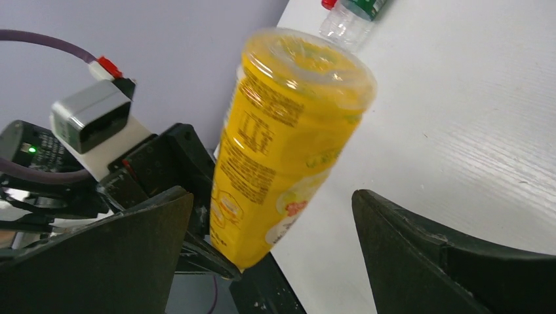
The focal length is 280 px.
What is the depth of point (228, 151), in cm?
14.6
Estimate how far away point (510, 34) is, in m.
0.30
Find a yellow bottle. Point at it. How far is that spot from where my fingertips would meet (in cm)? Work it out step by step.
Where the fingertips would meet: pixel (271, 190), depth ≈ 14.9 cm
Yellow bottle: pixel (305, 89), depth ≈ 10.8 cm
Forward = object depth − fingertip depth = 10.8 − 14.9 = -4.1 cm
Right of the fingertips ≈ 1.4 cm
Down from the fingertips ≈ -4.3 cm
Distance = √(forward² + right² + down²) = √((-4.1)² + 1.4² + (-4.3)²) = 6.1 cm
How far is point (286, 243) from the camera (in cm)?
48.8
